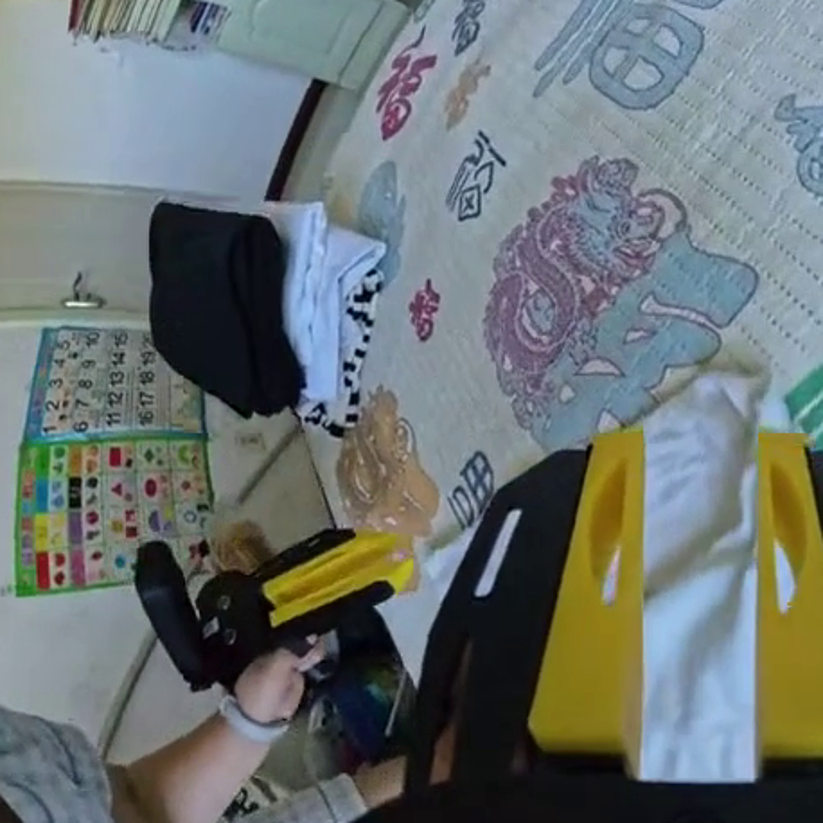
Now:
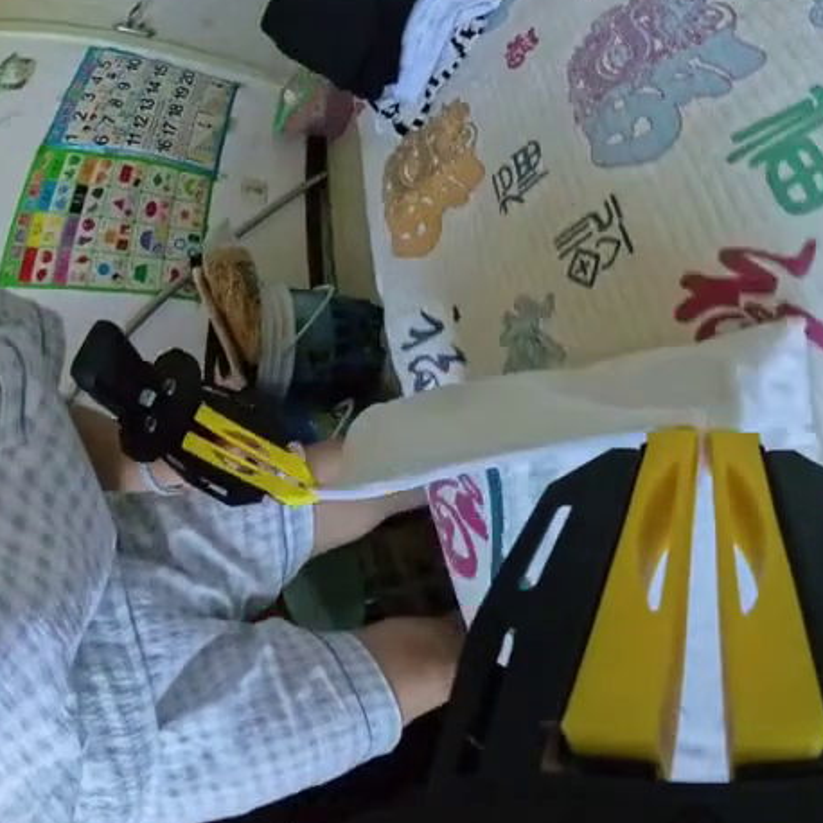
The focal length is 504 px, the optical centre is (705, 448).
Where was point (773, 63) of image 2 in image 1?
[772, 283]
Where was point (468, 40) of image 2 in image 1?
[367, 304]
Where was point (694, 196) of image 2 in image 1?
[722, 542]
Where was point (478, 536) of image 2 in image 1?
out of view
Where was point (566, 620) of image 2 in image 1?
on the gripper
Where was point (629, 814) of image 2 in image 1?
on the gripper
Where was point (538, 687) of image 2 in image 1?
on the gripper
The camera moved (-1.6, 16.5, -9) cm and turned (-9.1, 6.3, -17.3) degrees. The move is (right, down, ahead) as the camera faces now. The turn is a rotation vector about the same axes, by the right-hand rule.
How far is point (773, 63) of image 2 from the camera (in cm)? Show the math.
In image 1: (772, 283)
Lens distortion: too large to triangulate
Estimated depth ≈ 27.3 cm
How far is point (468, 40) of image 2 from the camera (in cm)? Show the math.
In image 1: (367, 304)
Lens distortion: too large to triangulate
Estimated depth ≈ 38.5 cm
